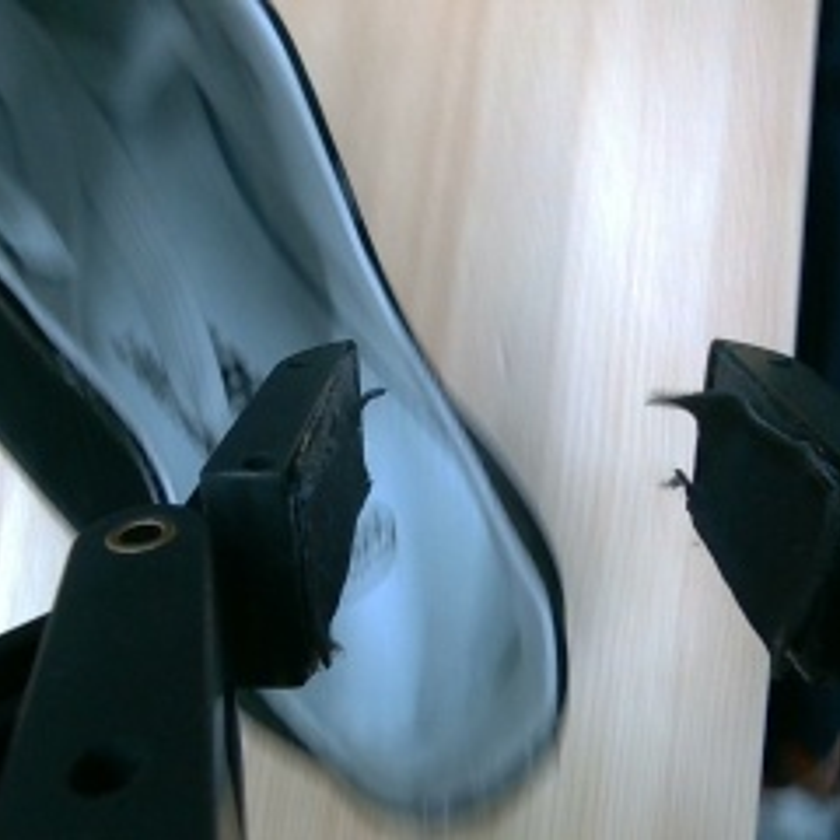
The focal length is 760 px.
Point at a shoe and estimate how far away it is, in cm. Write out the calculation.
Location: (57, 162)
Endpoints: (37, 481), (344, 188)
Size in pixels = √((344 - 37)² + (481 - 188)²) = 424 px
Actual size ≈ 9.5 cm
Distance = focal length × actual size / size in pixels = 760 × 9.5 / 424 = 17.0 cm
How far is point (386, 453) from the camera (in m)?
0.174
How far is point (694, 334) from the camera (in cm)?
18.3
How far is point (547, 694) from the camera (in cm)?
17.5
